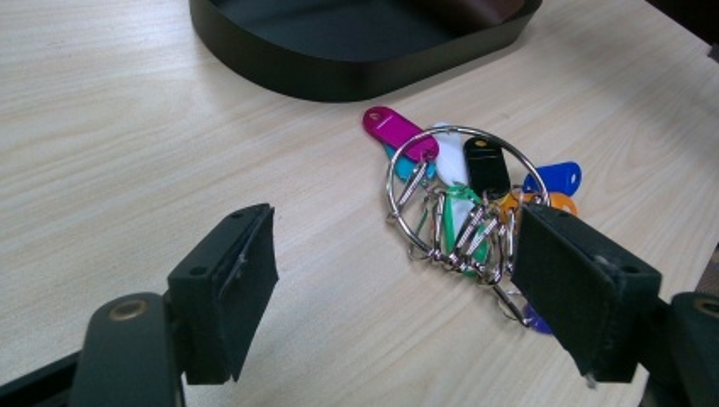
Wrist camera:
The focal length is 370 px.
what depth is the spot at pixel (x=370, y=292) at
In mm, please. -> ~159 millimeters
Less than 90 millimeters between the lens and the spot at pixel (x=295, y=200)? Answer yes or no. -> no
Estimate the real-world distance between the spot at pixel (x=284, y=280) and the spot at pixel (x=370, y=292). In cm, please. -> ~3.7 centimeters
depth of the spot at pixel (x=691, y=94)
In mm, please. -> ~355 millimeters
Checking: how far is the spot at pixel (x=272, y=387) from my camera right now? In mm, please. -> ~131 millimeters
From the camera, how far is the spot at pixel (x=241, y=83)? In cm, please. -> ~20.2 centimeters
